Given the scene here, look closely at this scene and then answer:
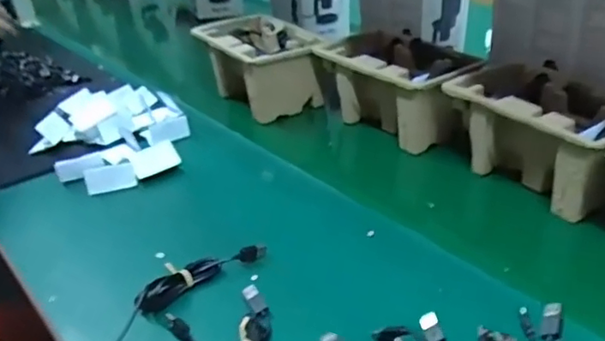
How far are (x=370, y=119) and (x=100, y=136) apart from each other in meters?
0.397

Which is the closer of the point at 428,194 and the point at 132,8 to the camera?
the point at 428,194

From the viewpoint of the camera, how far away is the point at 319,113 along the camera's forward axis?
96.6 centimetres

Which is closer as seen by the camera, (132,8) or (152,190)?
(152,190)

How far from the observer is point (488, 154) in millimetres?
716

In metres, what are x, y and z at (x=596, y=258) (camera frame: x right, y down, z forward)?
(0.316, 0.094, 0.598)

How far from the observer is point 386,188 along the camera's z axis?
0.861 metres

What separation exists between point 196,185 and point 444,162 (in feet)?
1.103

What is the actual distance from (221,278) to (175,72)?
152.9cm

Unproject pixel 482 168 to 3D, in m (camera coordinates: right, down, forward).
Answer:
(0.235, -0.003, 0.739)

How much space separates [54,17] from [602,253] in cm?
224.4

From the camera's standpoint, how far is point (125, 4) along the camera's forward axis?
1910 millimetres

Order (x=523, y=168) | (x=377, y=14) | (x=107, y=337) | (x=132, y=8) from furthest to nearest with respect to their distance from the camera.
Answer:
(x=132, y=8) > (x=377, y=14) > (x=523, y=168) > (x=107, y=337)

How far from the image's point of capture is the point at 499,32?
86.8 centimetres

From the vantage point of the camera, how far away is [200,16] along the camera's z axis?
1.490 m

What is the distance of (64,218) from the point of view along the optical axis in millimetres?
726

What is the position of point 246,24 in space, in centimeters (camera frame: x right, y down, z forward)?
(-10.1, -26.6, 109.1)

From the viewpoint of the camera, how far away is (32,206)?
74.5 cm

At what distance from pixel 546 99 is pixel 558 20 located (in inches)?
6.74

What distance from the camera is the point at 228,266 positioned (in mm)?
599

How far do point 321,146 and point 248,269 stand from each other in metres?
0.377

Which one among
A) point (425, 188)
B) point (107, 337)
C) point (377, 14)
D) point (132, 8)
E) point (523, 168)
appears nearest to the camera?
point (107, 337)
